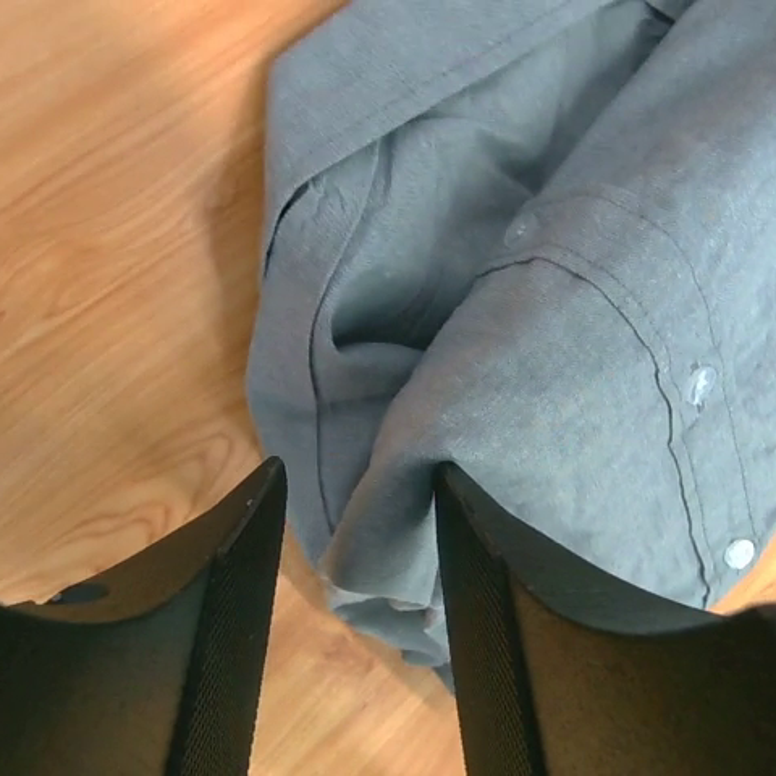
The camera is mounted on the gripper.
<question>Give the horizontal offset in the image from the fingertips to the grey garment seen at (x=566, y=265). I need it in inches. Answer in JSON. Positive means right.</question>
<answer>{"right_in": 2.0}</answer>
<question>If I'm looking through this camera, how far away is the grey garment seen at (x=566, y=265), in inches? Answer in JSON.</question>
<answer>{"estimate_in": 6.2}</answer>
